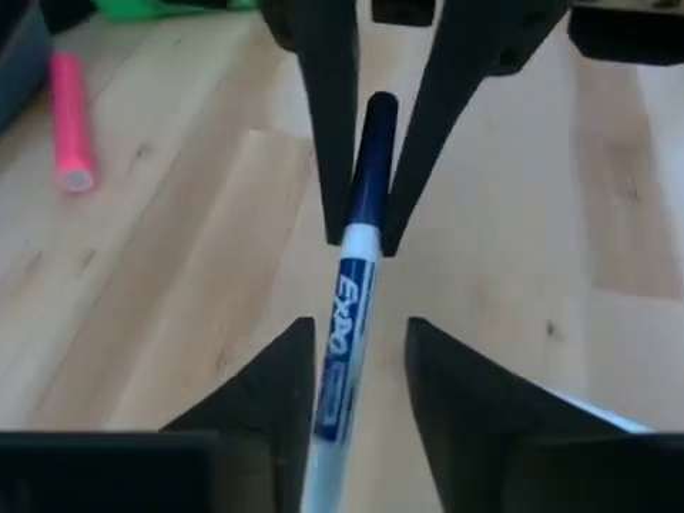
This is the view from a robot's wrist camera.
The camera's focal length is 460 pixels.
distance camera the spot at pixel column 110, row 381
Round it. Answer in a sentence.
Along the camera's viewing axis, the spot at pixel column 110, row 381 is 0.19 m out.
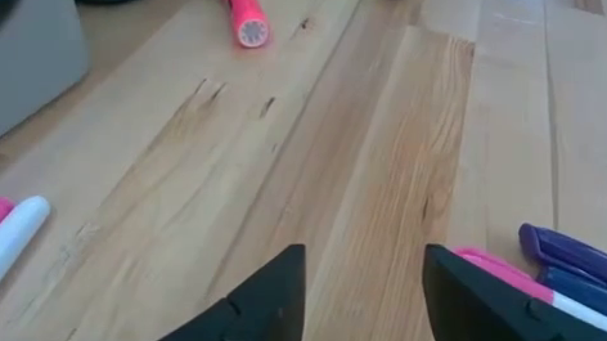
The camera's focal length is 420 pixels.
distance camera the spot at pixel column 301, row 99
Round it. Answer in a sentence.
Along the camera's viewing axis, the spot at pixel column 301, row 99 is 0.21 m out.
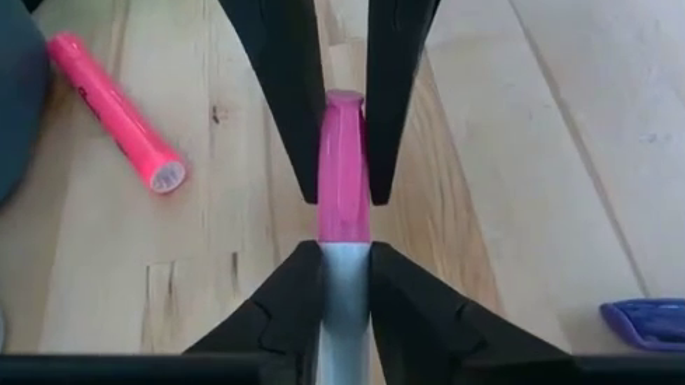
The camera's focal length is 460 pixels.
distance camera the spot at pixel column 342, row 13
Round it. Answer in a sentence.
Along the camera's viewing axis, the spot at pixel column 342, row 13 is 0.23 m out.
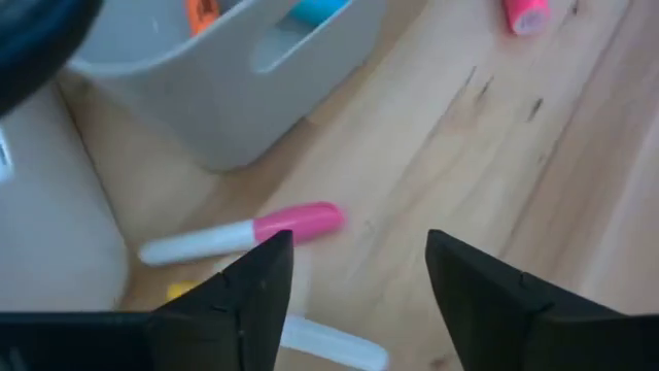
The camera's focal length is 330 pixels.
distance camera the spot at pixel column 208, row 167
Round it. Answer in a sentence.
Along the camera's viewing axis, the spot at pixel column 208, row 167 is 0.16 m out.
